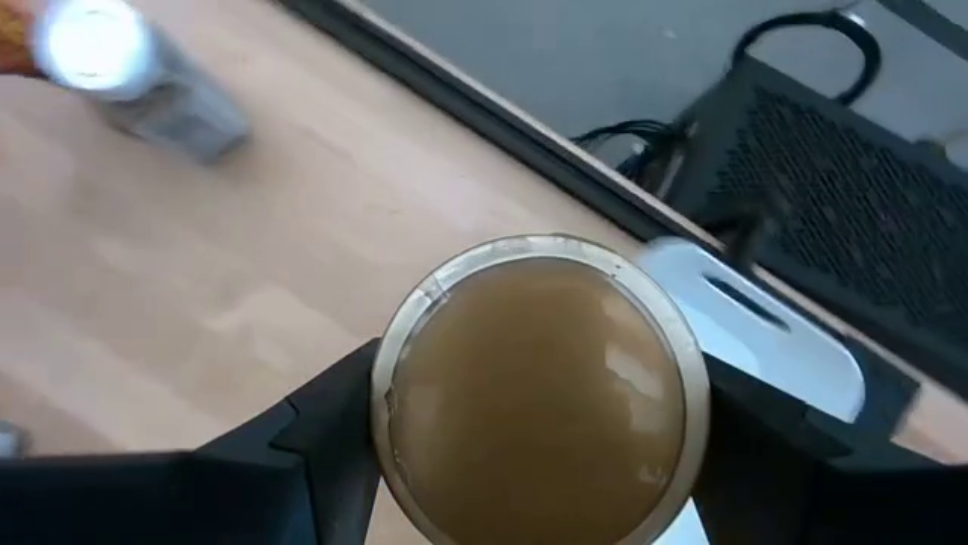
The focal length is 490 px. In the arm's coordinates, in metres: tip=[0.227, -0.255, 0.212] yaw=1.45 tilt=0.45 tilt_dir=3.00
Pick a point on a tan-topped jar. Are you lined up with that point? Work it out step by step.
Tan-topped jar: at (537, 397)
Going straight down, the gripper lands at: (533, 358)
Error right in the image ≈ -0.002 m
Error up in the image ≈ -0.004 m
Image right, in the arm's axes = (cos(yaw), sin(yaw)) = (cos(1.45), sin(1.45)) = (0.121, 0.993)
Image up, in the arm's axes = (-sin(yaw), cos(yaw)) = (-0.993, 0.121)
Move = error right × image right + error up × image up = -0.002 × (0.121, 0.993) + (-0.004) × (-0.993, 0.121) = (0.004, -0.002) m
Target = tip + move = (0.227, -0.255) + (0.004, -0.002) = (0.231, -0.257) m
Distance to move = √(0.004² + (-0.002)²) = 0.004 m
Lined up (within 0.02 m)? 0.004 < 0.02, so yes
